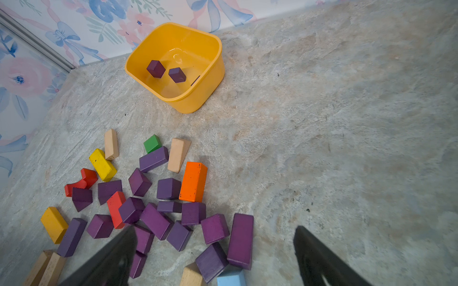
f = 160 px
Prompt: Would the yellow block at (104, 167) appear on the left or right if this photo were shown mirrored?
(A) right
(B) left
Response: (A)

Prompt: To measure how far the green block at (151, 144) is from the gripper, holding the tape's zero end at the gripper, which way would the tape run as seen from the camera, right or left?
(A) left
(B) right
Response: (A)

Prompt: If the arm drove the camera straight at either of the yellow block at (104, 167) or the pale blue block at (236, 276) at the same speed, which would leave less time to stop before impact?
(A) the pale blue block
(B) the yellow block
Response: (A)

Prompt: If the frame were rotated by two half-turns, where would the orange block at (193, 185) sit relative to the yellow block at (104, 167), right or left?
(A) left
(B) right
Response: (B)

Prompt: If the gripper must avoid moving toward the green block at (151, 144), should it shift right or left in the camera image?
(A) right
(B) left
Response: (A)

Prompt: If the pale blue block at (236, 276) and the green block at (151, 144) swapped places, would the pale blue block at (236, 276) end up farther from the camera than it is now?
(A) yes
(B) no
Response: (A)

